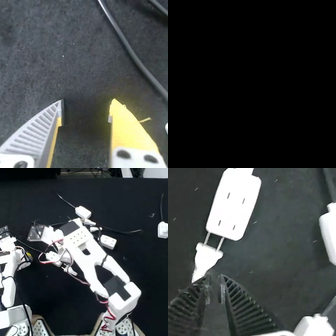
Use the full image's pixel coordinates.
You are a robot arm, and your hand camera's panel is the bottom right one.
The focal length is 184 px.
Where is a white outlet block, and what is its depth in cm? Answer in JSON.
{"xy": [232, 201], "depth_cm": 13.7}
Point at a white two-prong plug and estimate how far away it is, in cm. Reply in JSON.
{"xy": [207, 255], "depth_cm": 17.0}
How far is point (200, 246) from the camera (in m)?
0.169
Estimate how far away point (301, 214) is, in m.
0.160
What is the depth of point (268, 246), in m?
0.172
